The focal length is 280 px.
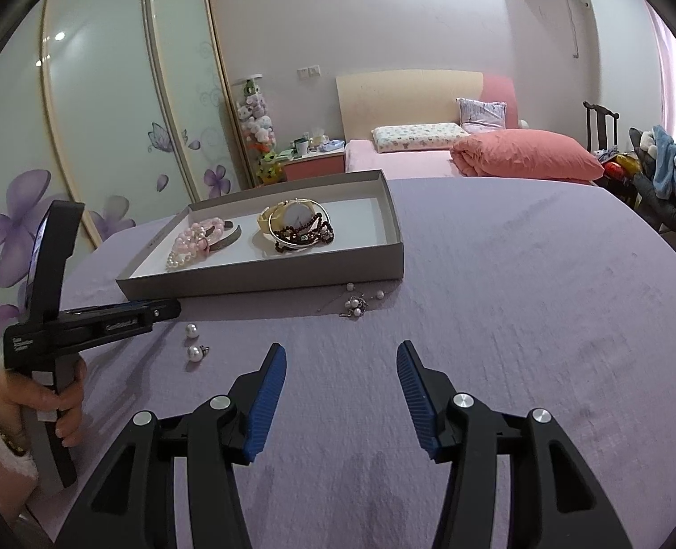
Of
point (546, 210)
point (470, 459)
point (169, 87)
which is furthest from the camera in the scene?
point (169, 87)

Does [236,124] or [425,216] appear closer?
[425,216]

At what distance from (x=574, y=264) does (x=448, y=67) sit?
213.0 centimetres

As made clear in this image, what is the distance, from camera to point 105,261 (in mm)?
397

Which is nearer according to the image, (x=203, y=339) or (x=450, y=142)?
(x=203, y=339)

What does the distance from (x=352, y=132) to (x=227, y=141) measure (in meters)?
0.949

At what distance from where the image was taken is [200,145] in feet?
4.784

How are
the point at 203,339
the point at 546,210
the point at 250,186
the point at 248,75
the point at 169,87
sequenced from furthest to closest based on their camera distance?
the point at 250,186
the point at 248,75
the point at 169,87
the point at 546,210
the point at 203,339

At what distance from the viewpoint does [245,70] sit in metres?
1.634

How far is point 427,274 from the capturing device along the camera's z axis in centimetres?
22.2

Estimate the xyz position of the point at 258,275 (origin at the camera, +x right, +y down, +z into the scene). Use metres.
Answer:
(-0.066, 0.000, 0.224)

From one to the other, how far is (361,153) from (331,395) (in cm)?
171.2

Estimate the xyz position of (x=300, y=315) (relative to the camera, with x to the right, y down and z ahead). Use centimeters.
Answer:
(-2.8, 3.1, 20.7)

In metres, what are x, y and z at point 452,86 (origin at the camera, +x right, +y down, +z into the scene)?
(0.844, -1.406, 1.577)

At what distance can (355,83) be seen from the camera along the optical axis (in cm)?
166.3

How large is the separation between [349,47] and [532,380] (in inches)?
87.48

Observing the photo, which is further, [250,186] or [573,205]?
[250,186]

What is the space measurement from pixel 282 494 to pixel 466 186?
413mm

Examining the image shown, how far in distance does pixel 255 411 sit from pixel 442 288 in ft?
0.566

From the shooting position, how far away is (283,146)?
6.654 ft

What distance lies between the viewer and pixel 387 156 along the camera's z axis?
1.516 meters

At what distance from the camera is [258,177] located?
2.026 m

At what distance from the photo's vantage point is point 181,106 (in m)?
1.215
